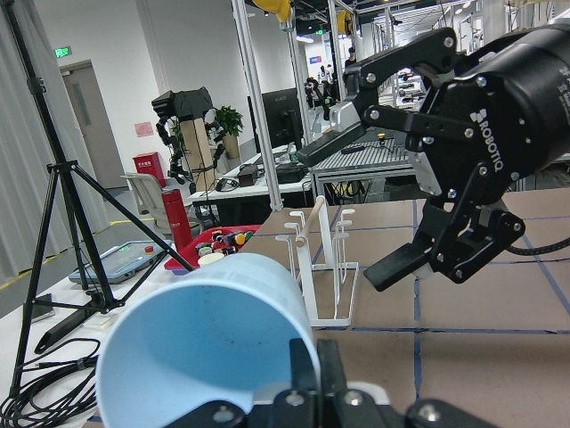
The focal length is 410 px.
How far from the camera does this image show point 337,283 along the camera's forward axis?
2.739 feet

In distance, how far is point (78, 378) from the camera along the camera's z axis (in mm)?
854

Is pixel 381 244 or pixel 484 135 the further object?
pixel 381 244

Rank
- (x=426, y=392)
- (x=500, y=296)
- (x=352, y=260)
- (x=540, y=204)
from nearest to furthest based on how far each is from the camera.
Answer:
(x=426, y=392) → (x=500, y=296) → (x=352, y=260) → (x=540, y=204)

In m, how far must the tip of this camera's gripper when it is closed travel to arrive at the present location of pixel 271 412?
0.052

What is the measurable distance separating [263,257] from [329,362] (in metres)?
0.084

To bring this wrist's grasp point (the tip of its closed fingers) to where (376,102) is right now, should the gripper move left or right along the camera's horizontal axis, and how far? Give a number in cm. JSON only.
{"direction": "right", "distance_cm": 3.6}

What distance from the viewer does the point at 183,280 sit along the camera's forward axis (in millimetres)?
154

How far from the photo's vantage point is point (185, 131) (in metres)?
2.142

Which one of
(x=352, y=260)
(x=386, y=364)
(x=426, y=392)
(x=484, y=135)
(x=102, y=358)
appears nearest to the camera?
(x=102, y=358)

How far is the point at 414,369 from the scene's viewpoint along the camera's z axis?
24.00 inches

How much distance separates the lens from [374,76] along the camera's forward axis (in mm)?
219

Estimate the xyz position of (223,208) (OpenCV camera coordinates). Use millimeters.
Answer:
(-341, -42, 2230)

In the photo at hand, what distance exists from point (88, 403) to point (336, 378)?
79.2cm

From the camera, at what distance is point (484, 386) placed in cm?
55.6

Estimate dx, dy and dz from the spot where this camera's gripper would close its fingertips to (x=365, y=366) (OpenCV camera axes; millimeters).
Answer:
(108, 173, 475)

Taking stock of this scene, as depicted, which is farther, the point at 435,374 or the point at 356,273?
the point at 356,273

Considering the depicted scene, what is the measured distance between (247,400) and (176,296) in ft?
0.194

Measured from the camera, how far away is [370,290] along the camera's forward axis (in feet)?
2.773

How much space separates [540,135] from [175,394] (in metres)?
0.231

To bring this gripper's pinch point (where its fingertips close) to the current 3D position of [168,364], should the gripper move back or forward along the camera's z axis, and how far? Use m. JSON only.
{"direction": "forward", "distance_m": 0.029}

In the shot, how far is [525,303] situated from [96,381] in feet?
2.452

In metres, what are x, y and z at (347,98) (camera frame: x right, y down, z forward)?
(0.034, -0.065, 0.230)

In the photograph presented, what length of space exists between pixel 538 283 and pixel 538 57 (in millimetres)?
661

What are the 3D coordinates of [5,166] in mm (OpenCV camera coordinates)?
(-2513, -443, 3675)

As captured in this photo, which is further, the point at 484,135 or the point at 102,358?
the point at 484,135

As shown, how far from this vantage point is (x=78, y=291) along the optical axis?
1.277 meters
